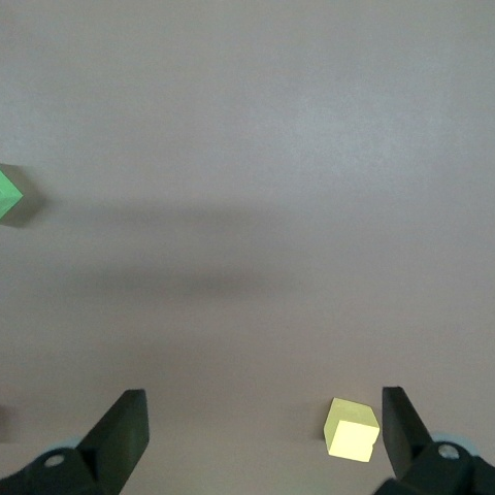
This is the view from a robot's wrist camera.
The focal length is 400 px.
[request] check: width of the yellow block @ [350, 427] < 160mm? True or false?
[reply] true
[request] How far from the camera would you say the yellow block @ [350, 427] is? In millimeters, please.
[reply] Roughly 573mm from the viewpoint.
